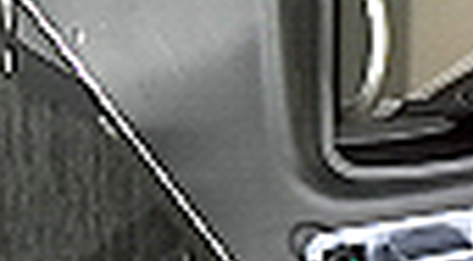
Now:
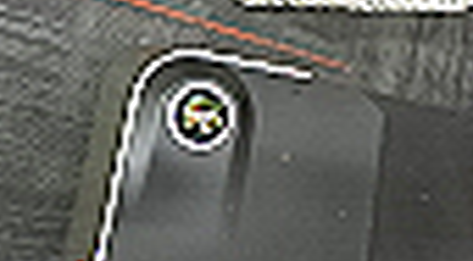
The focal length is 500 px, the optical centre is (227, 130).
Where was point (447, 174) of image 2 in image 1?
out of view
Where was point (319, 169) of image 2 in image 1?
out of view
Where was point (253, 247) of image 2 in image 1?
out of view
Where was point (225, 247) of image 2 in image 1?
out of view
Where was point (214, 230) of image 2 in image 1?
out of view
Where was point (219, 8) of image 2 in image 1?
out of view
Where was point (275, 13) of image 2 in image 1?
out of view
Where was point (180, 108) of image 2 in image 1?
out of view
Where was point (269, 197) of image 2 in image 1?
out of view
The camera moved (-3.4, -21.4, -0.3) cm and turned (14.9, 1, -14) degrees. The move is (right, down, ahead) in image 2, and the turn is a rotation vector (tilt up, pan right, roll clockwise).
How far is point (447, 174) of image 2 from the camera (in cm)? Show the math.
In image 1: out of view, so can't triangulate
Estimated depth ≈ 52.3 cm
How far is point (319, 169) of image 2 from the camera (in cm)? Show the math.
In image 1: out of view, so can't triangulate
Estimated depth ≈ 43.6 cm
